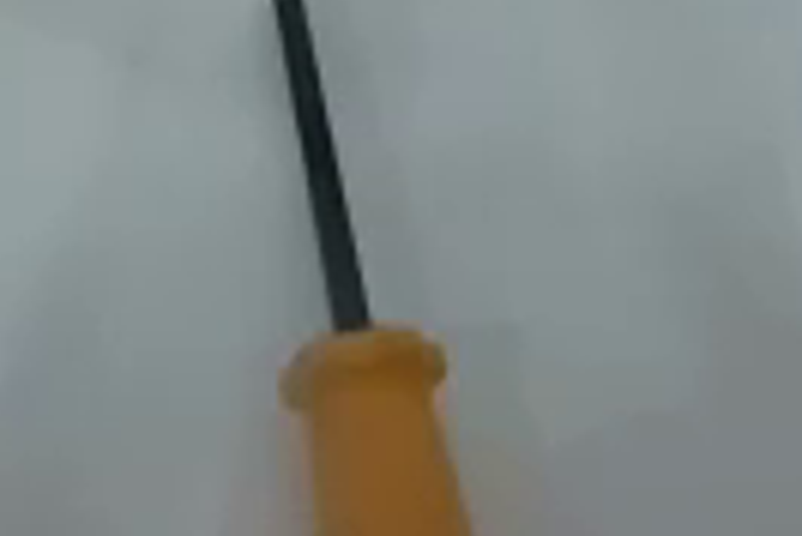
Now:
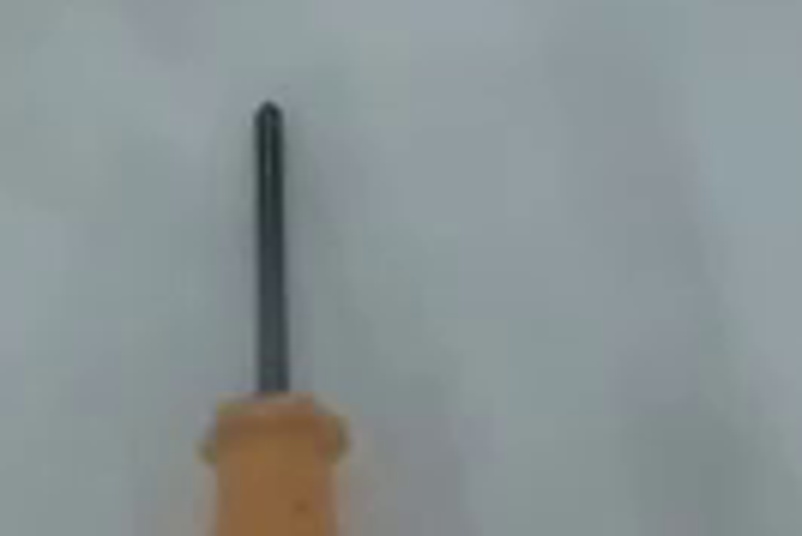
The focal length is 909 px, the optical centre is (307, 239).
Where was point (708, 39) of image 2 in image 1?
out of view
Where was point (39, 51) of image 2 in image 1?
out of view
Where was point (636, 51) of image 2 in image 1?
out of view
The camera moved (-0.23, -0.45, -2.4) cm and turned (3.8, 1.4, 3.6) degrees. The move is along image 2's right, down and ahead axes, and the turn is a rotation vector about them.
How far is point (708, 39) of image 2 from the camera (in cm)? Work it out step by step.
Match in image 1: out of view, so can't triangulate
Depth ≈ 18.1 cm
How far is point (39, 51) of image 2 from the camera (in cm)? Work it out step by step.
Match in image 1: out of view, so can't triangulate
Depth ≈ 19.6 cm
